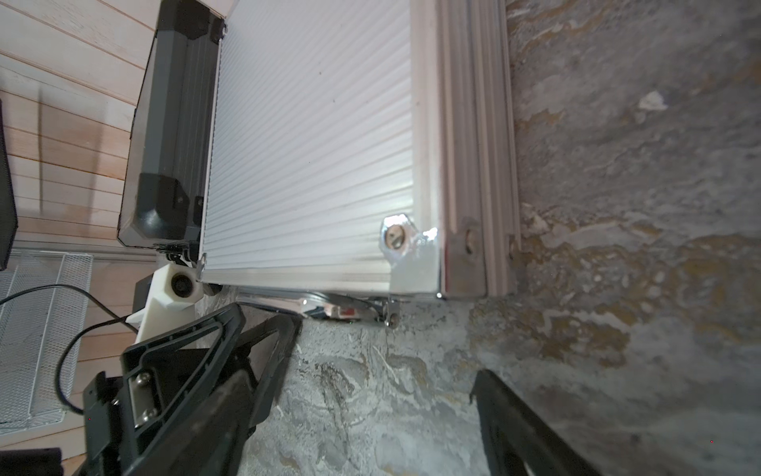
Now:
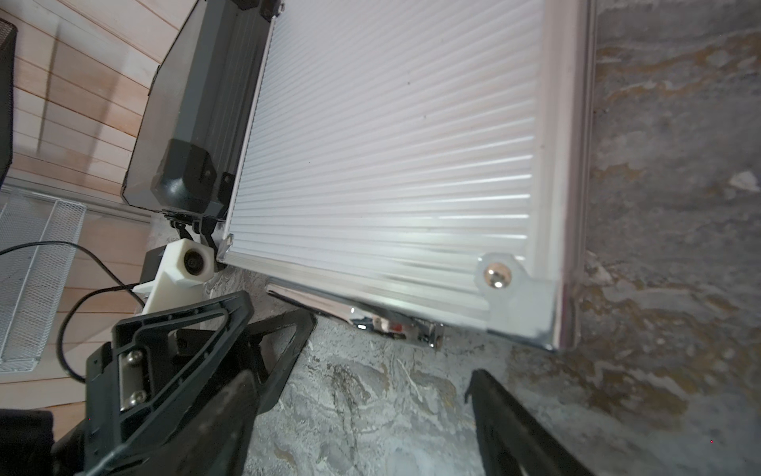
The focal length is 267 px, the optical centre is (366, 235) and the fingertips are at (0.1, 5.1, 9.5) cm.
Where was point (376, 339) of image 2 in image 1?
[353, 331]
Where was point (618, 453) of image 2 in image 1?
[574, 399]
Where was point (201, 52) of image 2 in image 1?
[157, 84]
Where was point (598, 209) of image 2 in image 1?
[527, 159]
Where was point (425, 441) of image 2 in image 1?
[406, 422]
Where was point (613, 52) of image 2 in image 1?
[522, 4]
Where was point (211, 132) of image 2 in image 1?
[178, 160]
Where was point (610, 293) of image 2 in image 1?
[548, 240]
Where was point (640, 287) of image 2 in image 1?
[573, 228]
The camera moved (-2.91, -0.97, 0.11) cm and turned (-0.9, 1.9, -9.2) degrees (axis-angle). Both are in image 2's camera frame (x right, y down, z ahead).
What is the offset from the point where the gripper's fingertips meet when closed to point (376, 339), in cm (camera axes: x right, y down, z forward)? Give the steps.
Match in image 1: (353, 331)
Lens distortion: small
Without the rotation = (353, 331) rotated by (0.9, -1.9, 9.2) degrees = (329, 323)
Parallax in x = 329 − 376 = -47 px
Pixels from centre = 329 − 366 = -37 px
Depth = (focal length × move right − pixels from centre × move ahead) / parallax = (267 × (-2.91) − (-37) × 0.11) / (-47) = (-776.97 − (-4.07)) / (-47) = -772.9 / (-47) = 16.4 cm
Right of the camera ≈ 0.6 cm
Down from the camera ≈ 6.0 cm
Offset = (right, down, depth) − fingertips = (0.6, 6.0, 16.4) − (0.1, 5.1, 9.5) = (0.5, 0.9, 6.9) cm
Would the fingertips close on that exact spot? no
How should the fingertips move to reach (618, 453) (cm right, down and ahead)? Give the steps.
Match in image 1: (574, 399)
Lens distortion: small
Without the rotation = (574, 399) rotated by (0.9, -1.9, 9.2) degrees = (531, 419)
Parallax in x = 531 − 618 = -87 px
Pixels from centre = 531 − 366 = 165 px
Depth = (focal length × move right − pixels from centre × move ahead) / parallax = (267 × (-2.91) − 165 × 0.11) / (-87) = (-776.97 − 18.15) / (-87) = -795.12 / (-87) = 9.1 cm
Right of the camera ≈ 8.7 cm
Down from the camera ≈ 7.0 cm
Offset = (right, down, depth) − fingertips = (8.7, 7.0, 9.1) − (0.1, 5.1, 9.5) = (8.6, 1.9, -0.4) cm
Would the fingertips close on that exact spot? no
